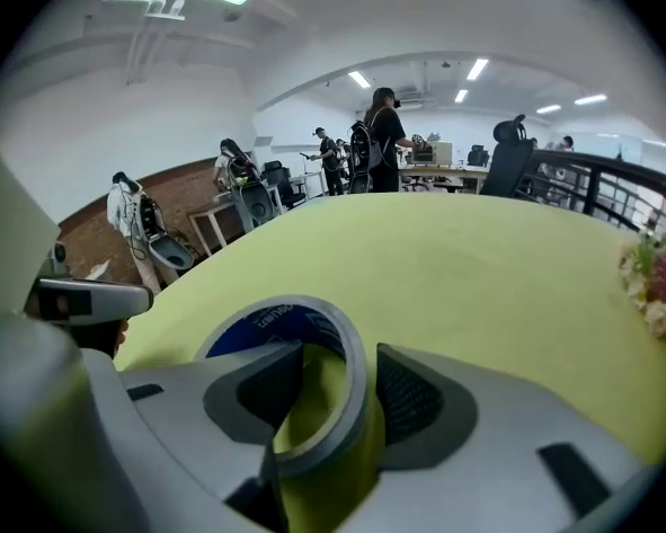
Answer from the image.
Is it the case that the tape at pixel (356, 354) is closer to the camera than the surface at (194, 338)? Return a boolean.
True
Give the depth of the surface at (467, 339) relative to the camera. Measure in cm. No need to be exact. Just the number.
10
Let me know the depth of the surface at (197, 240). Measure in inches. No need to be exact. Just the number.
85
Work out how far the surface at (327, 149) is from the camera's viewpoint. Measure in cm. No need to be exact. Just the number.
334
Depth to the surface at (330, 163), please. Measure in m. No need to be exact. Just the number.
3.57
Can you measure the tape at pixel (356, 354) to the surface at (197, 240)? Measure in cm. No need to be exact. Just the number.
293
